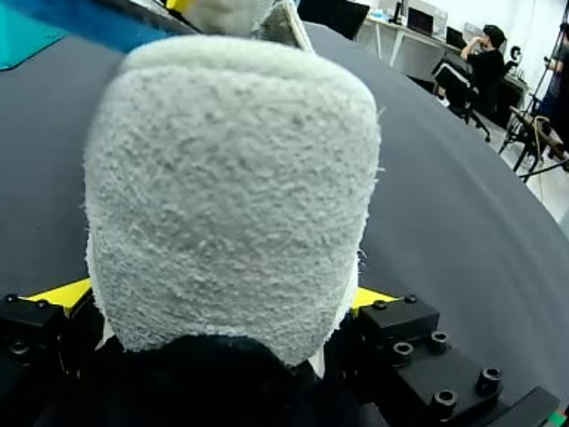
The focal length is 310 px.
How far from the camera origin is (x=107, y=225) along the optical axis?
1.83 inches

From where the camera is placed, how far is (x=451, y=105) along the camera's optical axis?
295.1cm

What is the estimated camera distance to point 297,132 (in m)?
0.043

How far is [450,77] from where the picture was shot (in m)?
2.792

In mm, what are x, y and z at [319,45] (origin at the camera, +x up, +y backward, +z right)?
(355, -604, 92)

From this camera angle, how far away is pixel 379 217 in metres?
0.207

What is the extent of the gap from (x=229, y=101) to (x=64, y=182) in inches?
6.86

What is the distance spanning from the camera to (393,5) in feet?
8.933

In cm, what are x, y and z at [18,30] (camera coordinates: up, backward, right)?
(23.6, -24.4, -34.2)

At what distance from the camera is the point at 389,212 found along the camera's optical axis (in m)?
0.215

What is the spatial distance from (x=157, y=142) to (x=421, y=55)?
4127 millimetres

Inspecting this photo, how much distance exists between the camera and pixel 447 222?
0.223 meters

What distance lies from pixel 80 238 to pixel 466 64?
149.33 inches

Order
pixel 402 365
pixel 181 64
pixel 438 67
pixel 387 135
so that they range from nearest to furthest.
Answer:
pixel 181 64 < pixel 402 365 < pixel 387 135 < pixel 438 67

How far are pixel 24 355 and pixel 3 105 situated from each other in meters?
0.295

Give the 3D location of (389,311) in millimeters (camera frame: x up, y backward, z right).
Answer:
(-27, -79, 29)

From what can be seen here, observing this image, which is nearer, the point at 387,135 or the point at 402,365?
the point at 402,365

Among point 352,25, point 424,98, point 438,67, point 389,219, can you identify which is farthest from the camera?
point 438,67

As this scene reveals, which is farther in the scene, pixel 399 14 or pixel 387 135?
pixel 399 14

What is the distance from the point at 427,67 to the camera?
11.149 ft

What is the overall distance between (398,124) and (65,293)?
361mm

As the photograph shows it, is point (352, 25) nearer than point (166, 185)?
No

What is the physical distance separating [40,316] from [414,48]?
4039 mm
